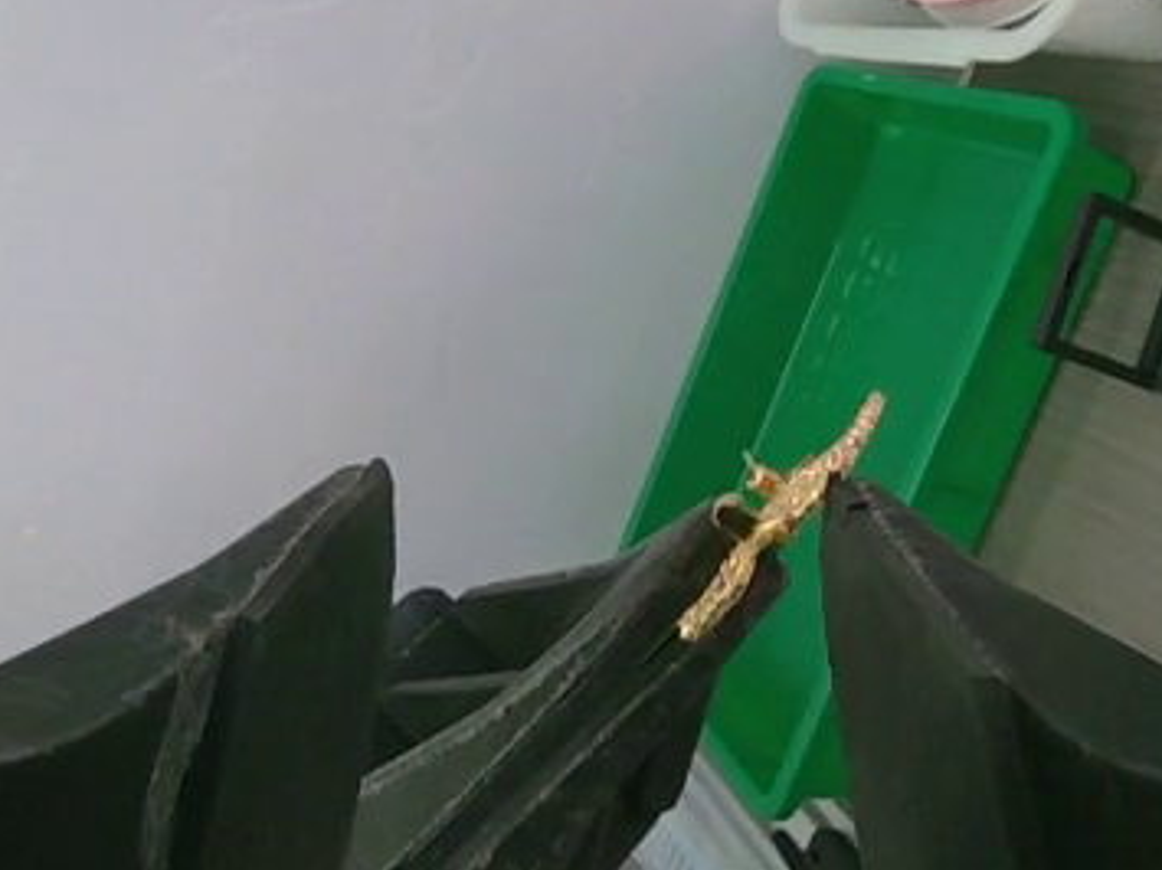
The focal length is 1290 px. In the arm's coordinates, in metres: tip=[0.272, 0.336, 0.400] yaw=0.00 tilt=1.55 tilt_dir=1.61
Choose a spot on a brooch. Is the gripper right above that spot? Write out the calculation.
Brooch: at (783, 498)
Going straight down, the gripper lands: right of the image
Offset right in the image ≈ -0.003 m
Offset up in the image ≈ 0.012 m
Image right, in the arm's axes = (cos(yaw), sin(yaw)) = (cos(0.00), sin(0.00)) = (1.000, 0.000)
Image up, in the arm's axes = (-sin(yaw), cos(yaw)) = (0.000, 1.000)
Move = offset right × image right + offset up × image up = -0.003 × (1.000, 0.000) + 0.012 × (0.000, 1.000) = (-0.003, 0.012) m
Target = tip + move = (0.272, 0.336) + (-0.003, 0.012) = (0.269, 0.348) m
Distance to move = √((-0.003)² + 0.012²) = 0.012 m
Lined up (within 0.02 m)? 0.012 < 0.02, so yes
